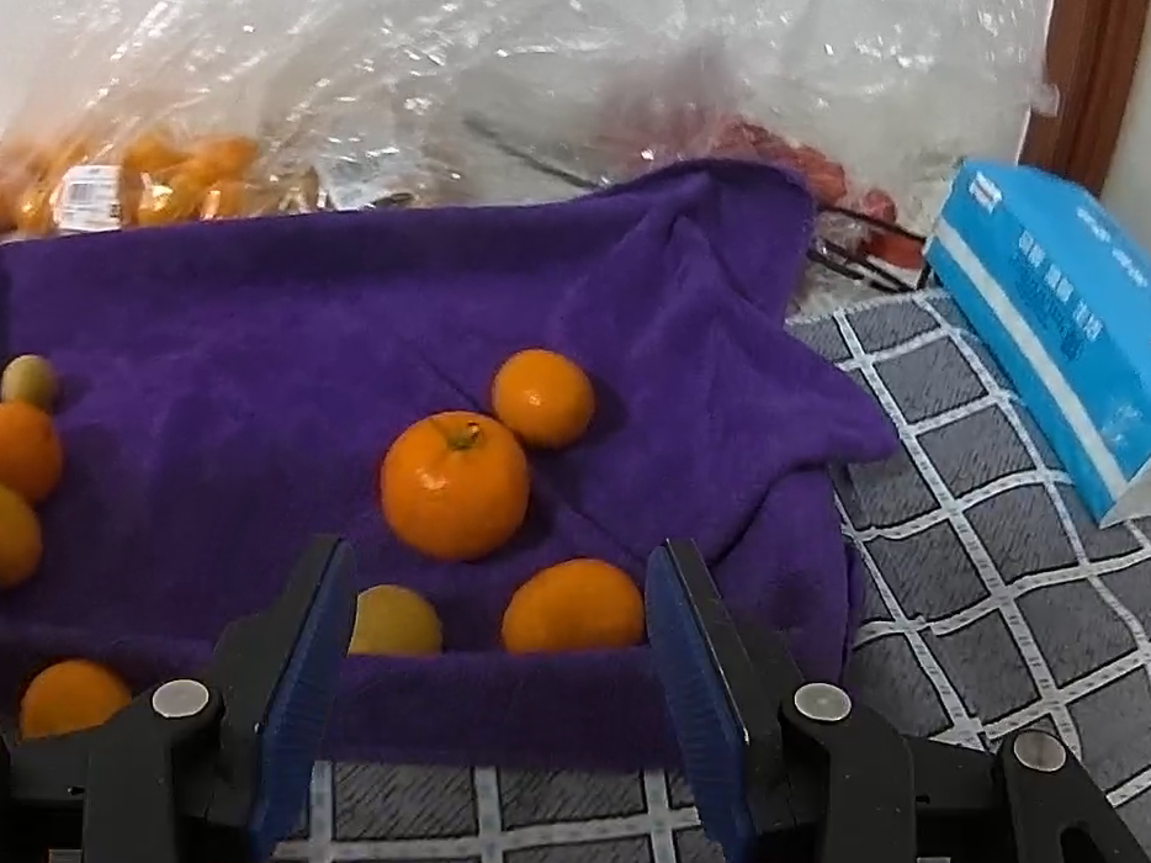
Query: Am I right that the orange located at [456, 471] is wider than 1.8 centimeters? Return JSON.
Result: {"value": true}
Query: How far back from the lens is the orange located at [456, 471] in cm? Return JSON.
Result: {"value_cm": 20.2}
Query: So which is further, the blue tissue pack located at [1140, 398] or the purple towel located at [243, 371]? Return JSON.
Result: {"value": "purple towel"}
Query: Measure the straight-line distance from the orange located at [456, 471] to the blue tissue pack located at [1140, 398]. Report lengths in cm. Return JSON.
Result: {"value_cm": 22.1}
